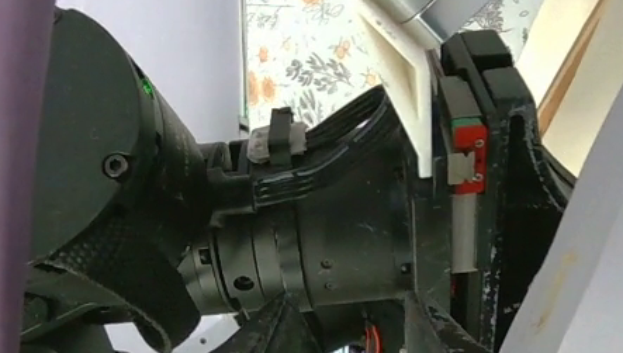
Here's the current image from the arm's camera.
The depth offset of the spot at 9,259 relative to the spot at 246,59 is -631 millimeters.
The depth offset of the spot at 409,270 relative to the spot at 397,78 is 40 millimeters.
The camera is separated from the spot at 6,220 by 95 millimeters.
